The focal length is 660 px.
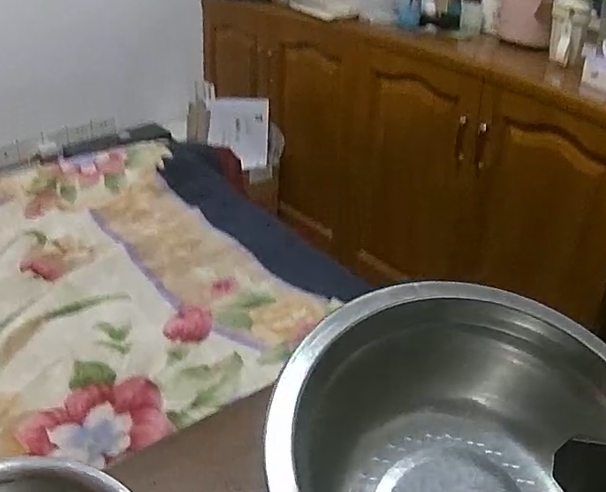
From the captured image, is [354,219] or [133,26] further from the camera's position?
[133,26]

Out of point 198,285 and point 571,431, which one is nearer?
point 571,431

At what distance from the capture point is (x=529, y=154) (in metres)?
1.202

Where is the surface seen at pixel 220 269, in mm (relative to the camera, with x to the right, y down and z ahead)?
(-119, 33, 954)

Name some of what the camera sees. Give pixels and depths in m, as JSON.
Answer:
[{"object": "steel bowl", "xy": [463, 435], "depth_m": 0.200}, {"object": "bench", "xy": [216, 461], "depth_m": 0.312}]

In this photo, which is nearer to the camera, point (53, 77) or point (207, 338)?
point (207, 338)

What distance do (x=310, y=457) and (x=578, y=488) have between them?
8.1 centimetres

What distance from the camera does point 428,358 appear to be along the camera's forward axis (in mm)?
205

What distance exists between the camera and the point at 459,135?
1.332 metres

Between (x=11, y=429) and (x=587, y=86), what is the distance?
1116mm

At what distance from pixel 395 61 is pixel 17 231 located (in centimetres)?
86.3

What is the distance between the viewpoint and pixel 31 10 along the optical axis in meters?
1.671

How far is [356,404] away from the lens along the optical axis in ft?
0.631

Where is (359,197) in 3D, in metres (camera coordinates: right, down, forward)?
(0.141, -0.123, 1.650)

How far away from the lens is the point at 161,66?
2002 millimetres

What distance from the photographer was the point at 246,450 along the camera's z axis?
1.048 ft

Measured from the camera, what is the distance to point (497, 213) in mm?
1307

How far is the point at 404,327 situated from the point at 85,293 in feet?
2.511
